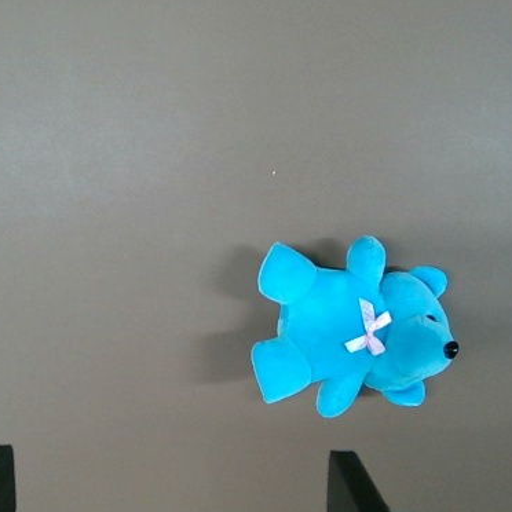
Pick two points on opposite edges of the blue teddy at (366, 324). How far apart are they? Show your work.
Real span: about 15.6 cm
Edge pixels: (277, 332), (446, 317)
Span in the image = sqrt((446 - 277)^2 + (332 - 317)^2) = 170 px
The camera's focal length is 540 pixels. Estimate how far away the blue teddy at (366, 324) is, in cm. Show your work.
Distance = focal length * real span / span in the image = 540 * 15.6 / 170 = 49.6 cm
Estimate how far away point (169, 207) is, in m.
0.536
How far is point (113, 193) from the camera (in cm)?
53.5
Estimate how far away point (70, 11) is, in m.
0.504
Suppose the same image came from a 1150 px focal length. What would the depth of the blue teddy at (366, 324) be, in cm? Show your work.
Distance = focal length * real span / span in the image = 1150 * 15.6 / 170 = 105.5 cm
